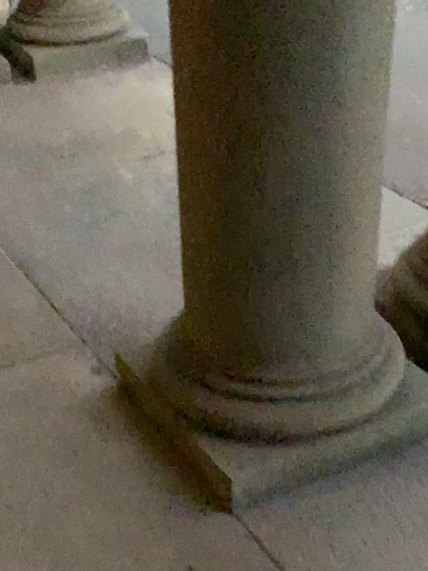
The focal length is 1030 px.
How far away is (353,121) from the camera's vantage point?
1965mm

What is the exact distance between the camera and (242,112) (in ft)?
6.19

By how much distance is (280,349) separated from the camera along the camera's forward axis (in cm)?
210

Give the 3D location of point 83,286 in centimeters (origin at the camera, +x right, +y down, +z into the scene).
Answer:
(-37, 0, 294)

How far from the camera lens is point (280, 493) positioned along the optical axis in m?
2.11

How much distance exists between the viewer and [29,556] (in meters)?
1.96

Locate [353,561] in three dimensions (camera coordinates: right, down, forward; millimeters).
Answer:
(269, 529, 1939)

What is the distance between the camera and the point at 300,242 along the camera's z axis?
2.00 meters

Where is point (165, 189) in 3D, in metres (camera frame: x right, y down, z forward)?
(-0.16, -0.32, 3.49)

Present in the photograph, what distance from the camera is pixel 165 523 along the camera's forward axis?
2047 mm

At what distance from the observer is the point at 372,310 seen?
7.70ft

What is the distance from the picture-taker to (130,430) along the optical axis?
2321 mm
